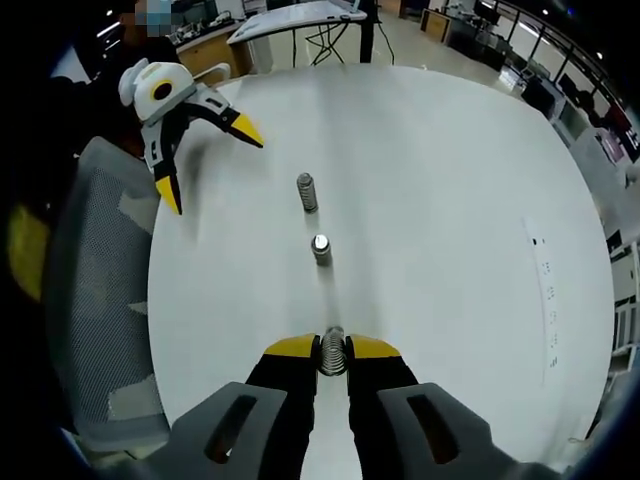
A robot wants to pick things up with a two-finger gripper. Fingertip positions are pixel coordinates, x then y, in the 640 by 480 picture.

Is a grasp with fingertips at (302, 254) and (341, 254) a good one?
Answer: Yes

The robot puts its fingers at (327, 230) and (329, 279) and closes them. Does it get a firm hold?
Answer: Yes

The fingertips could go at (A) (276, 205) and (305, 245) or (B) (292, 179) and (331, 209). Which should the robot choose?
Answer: B

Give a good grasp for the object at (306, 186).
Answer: [[291, 200], [325, 193]]

